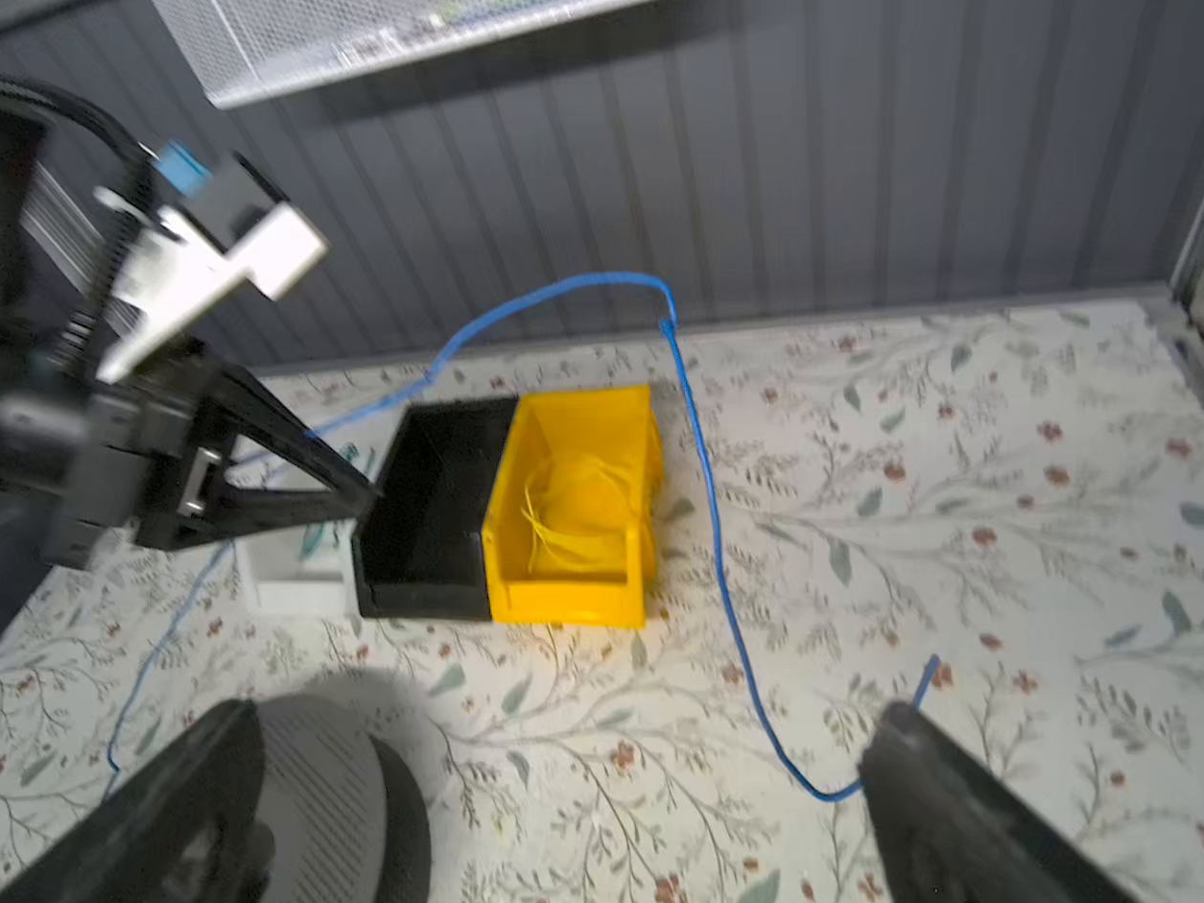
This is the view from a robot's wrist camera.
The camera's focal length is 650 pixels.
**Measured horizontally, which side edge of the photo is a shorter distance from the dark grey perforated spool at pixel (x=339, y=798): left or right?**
Left.

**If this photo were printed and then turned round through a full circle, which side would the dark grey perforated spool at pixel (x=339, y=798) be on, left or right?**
Left.

